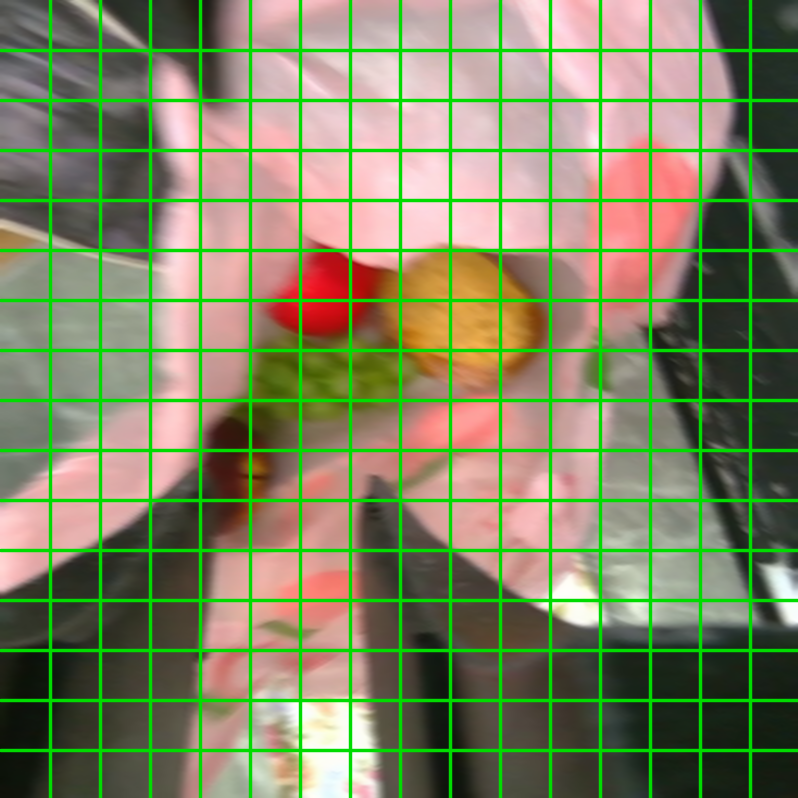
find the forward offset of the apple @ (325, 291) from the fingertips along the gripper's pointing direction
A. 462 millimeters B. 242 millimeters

B.

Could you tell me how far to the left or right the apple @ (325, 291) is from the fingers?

right by 8 millimeters

